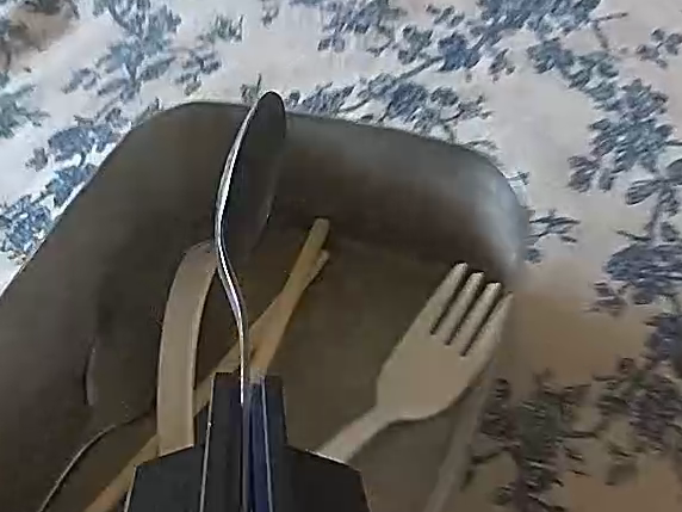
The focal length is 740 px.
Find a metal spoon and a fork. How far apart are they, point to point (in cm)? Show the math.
Metal spoon: pixel (250, 174), depth ≈ 15.5 cm
Fork: pixel (457, 331), depth ≈ 20.2 cm
Difference in the image plane ≈ 7.2 cm
Depth difference = 20.2 - 15.5 = 4.7 cm
Total distance = sqrt(difference in the image plane^2 + depth difference^2) = sqrt(7.2^2 + 4.7^2) = 8.6 cm
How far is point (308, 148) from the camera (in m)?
0.221
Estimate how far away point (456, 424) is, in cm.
19.2
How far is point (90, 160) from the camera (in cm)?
30.2
